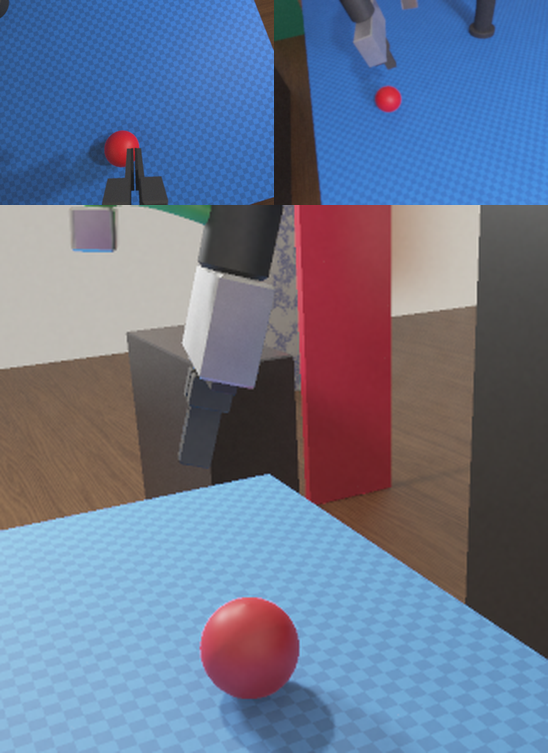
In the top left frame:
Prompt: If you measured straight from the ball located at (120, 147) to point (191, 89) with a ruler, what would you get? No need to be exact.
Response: roughly 0.20 m

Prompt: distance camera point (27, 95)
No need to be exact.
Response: roughly 0.29 m

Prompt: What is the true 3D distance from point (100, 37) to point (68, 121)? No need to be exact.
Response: roughly 0.21 m

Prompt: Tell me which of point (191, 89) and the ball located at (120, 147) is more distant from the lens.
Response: point (191, 89)

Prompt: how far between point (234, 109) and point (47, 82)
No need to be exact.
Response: roughly 0.42 m

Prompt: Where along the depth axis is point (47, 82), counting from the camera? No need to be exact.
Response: roughly 0.30 m

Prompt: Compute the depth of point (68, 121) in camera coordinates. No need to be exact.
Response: roughly 0.29 m

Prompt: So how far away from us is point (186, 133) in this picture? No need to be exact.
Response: roughly 0.29 m

